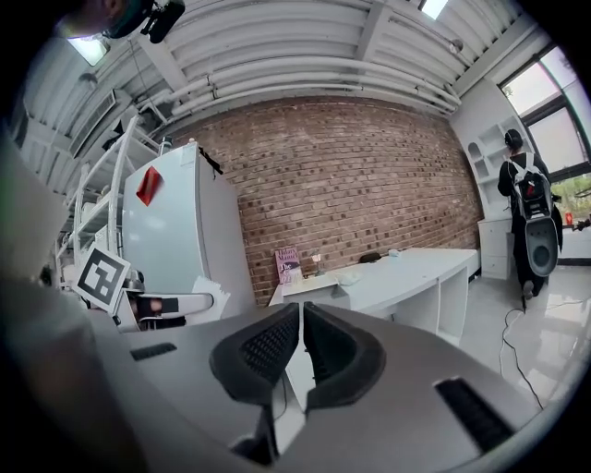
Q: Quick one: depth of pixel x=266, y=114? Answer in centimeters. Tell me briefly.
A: It's roughly 112.8 cm from the lens.
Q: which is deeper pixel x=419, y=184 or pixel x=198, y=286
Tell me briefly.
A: It would be pixel x=419, y=184.
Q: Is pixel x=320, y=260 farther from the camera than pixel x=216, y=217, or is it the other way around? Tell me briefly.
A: It's pixel x=320, y=260.
